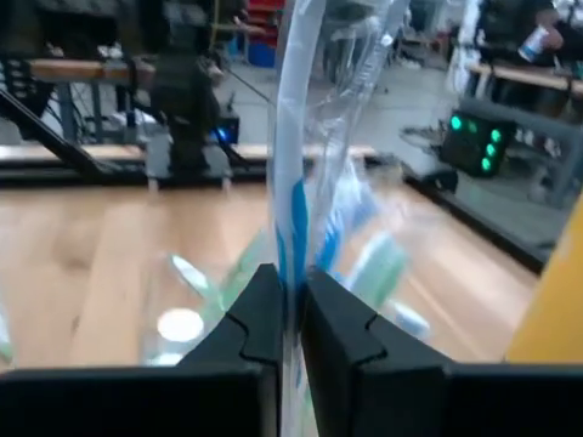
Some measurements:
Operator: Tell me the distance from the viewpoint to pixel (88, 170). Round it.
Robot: 21 in.
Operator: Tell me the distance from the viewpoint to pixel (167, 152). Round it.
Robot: 24 in.
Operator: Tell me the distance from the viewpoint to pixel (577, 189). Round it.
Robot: 123 in.
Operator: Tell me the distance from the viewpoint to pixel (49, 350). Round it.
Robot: 11 in.
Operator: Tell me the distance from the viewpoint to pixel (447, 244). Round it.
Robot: 20 in.
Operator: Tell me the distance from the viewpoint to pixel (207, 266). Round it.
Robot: 16 in.
